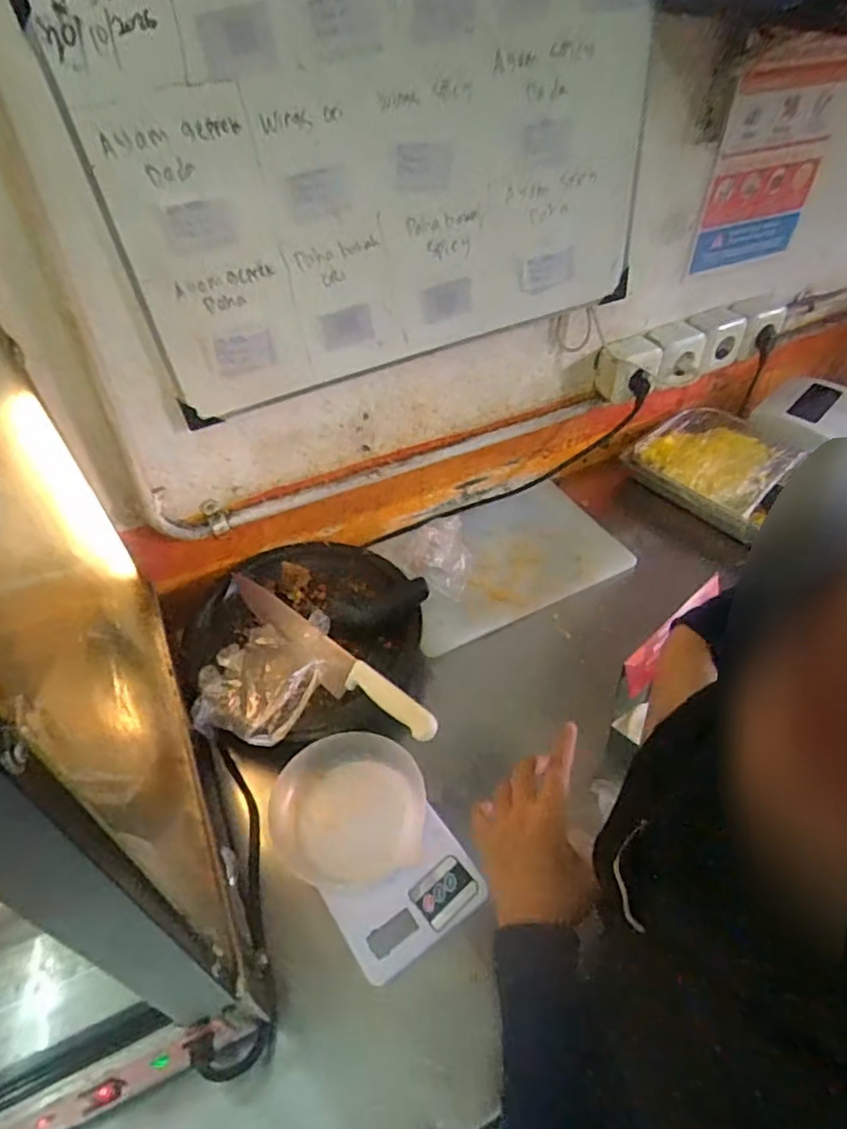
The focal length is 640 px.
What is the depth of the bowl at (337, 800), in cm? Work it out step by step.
Edge pixels: (268, 809), (425, 809)
Real size ≈ 16.3 cm
Size in the image = 425 − 268 = 157 px
Distance from the camera = focal length × real size / size in the image = 640 × 16.3 / 157 = 66.4 cm
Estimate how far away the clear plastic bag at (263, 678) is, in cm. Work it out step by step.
Edge pixels: (284, 640), (206, 738)
Real size ≈ 14.5 cm
Size in the image = √((284 − 206)² + (738 − 640)²) = 125 px
Distance from the camera = focal length × real size / size in the image = 640 × 14.5 / 125 = 74.2 cm
